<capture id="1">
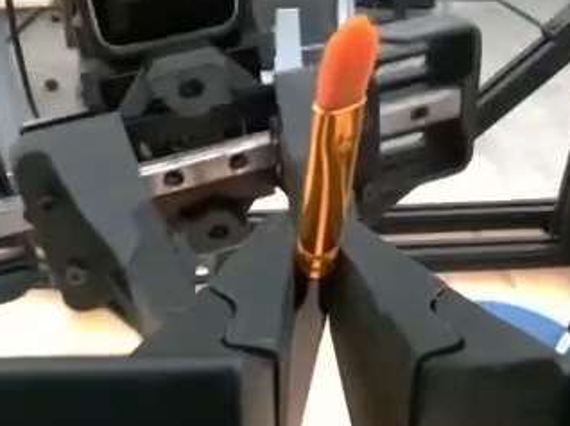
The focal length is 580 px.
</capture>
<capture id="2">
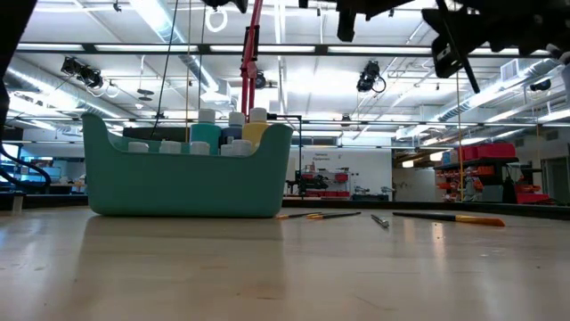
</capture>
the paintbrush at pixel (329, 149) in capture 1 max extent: 4 cm.
